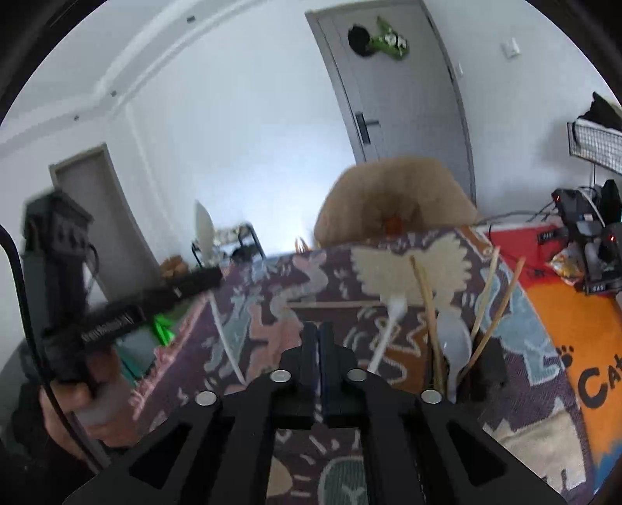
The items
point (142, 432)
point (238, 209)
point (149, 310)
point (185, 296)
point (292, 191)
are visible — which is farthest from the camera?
point (238, 209)

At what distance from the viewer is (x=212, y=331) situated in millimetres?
455

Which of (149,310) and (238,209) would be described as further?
(238,209)

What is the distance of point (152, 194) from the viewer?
202.1cm

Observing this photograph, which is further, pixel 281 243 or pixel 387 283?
pixel 281 243

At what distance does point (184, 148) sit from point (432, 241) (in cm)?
210.4

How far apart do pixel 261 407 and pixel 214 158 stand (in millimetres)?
2073

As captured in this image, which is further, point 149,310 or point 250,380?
point 250,380

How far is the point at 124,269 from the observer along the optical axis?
193.5 centimetres

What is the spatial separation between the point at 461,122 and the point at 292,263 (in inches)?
62.59

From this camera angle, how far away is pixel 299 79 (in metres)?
1.280

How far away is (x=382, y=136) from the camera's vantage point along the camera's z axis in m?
1.419

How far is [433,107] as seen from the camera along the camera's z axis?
3.969ft

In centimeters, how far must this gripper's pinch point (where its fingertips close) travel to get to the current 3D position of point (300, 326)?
28.1

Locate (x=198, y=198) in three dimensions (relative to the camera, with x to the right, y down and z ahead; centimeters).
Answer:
(-107.6, -63.8, 196.0)

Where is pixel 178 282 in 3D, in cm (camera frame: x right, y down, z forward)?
(-9.0, 1.0, 14.1)

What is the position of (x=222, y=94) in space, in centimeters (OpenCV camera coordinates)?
(-71.1, -133.7, 140.0)

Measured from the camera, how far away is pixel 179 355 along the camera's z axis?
41.3 centimetres

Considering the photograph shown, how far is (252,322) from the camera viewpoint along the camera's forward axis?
1.462ft

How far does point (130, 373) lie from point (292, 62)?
2.433 m

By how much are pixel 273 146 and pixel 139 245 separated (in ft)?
6.147

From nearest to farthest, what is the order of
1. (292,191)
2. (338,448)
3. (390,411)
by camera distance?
(390,411) → (338,448) → (292,191)

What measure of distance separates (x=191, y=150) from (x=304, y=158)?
1.030m

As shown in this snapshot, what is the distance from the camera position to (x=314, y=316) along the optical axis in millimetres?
413

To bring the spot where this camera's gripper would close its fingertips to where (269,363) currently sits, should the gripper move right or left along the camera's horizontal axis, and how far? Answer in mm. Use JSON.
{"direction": "left", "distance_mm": 71}

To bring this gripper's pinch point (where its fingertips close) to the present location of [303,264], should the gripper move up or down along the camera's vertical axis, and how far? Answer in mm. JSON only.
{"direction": "up", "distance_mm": 44}

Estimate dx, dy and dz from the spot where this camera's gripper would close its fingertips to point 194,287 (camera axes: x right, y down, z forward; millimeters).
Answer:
(-83, -23, 19)
